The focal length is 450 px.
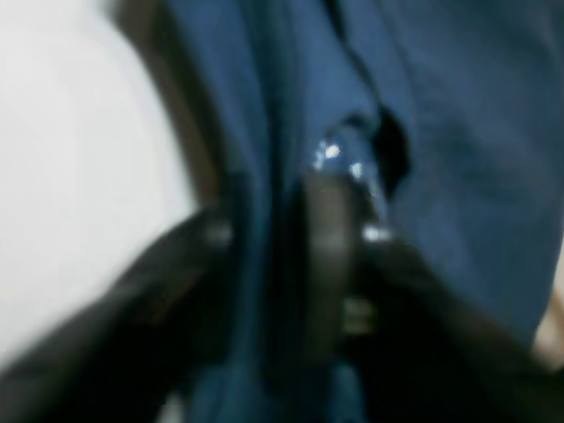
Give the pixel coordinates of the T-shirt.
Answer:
[456, 92]

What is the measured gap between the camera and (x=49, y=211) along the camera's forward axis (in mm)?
115

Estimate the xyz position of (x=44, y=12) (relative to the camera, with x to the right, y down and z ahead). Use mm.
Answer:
(-58, -49, 112)

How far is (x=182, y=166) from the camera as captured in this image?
13.6cm

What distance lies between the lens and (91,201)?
12.1 centimetres

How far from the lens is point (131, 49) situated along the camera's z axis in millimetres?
125

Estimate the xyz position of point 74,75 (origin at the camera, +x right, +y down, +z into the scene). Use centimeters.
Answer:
(-5.3, -3.5, 11.7)

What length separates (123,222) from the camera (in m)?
0.127

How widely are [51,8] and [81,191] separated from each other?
45mm

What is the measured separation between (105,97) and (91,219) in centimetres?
3.3

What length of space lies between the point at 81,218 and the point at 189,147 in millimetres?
37

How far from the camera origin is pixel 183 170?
0.448 ft

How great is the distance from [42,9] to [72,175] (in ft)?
0.132

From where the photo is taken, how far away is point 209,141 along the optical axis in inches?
5.54

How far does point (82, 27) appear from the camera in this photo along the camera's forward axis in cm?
11.7
